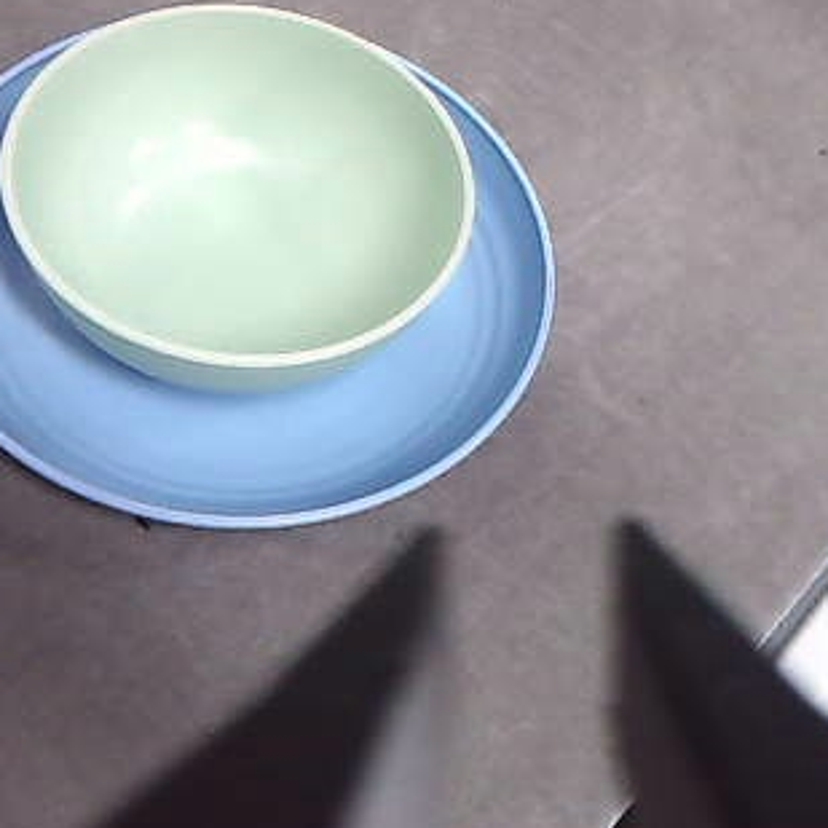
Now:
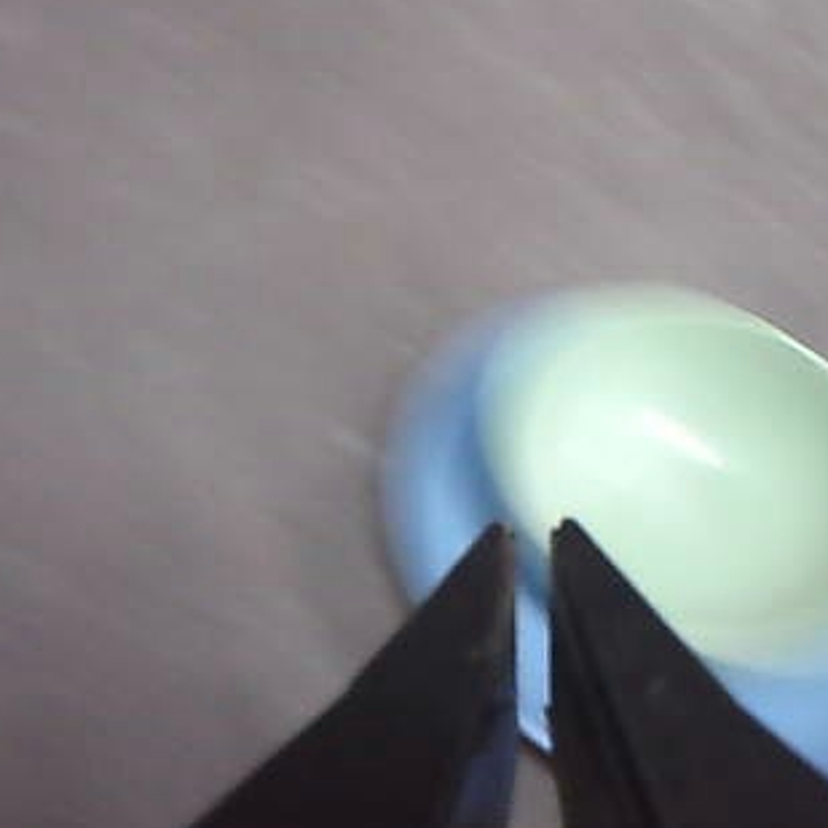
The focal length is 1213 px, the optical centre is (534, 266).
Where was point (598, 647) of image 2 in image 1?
on the gripper
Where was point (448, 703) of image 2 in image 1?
on the gripper
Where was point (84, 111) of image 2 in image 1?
out of view
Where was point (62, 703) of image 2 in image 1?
out of view
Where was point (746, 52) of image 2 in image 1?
out of view
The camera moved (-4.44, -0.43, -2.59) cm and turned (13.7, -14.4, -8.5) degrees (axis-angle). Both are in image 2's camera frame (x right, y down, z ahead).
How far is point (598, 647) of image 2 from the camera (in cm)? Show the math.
Match in image 1: it moves with the camera, so can't triangulate
Depth ~ 9.4 cm
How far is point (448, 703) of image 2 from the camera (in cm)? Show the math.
Match in image 1: it moves with the camera, so can't triangulate
Depth ~ 8.6 cm
